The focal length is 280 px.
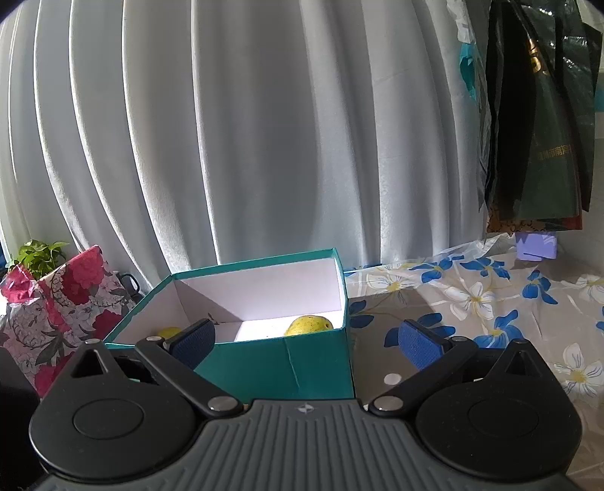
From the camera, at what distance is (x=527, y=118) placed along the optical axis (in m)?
0.241

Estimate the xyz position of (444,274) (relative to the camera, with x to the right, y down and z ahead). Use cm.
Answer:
(26.1, 3.8, 48.1)

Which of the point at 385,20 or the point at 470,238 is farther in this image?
the point at 470,238

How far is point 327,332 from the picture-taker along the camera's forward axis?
0.754 ft

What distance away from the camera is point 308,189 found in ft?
1.774

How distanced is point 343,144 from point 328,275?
0.815 feet

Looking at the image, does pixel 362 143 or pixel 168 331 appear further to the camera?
pixel 362 143

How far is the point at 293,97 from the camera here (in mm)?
471

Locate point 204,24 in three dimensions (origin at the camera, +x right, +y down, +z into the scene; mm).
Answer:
(-190, -434, 376)

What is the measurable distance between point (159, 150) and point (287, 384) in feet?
1.609

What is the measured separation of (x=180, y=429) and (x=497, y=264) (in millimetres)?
589

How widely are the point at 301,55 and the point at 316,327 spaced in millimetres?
476

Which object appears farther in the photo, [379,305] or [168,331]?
[379,305]

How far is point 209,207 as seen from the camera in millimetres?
522

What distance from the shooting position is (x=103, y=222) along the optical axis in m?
0.585

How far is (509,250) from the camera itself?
1.650 ft

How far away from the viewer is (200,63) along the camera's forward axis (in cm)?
40.8

